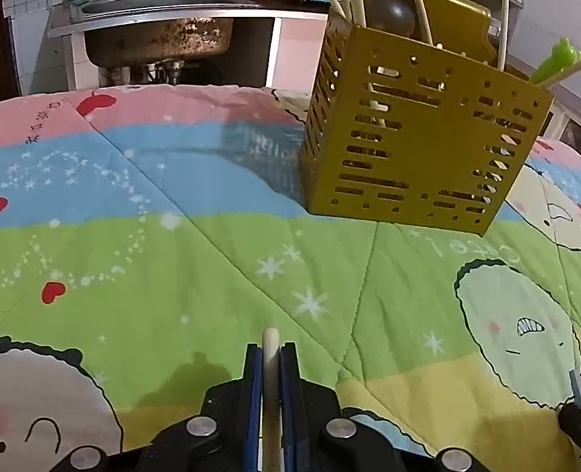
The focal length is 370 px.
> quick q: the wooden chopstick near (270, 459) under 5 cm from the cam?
no
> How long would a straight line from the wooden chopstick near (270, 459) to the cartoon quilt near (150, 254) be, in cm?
13.8 cm
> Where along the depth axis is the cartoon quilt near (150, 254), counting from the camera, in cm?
19.9 cm
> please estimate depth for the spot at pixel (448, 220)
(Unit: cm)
26.7 cm
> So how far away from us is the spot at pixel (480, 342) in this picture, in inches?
7.6 in
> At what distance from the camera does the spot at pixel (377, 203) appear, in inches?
10.0 in
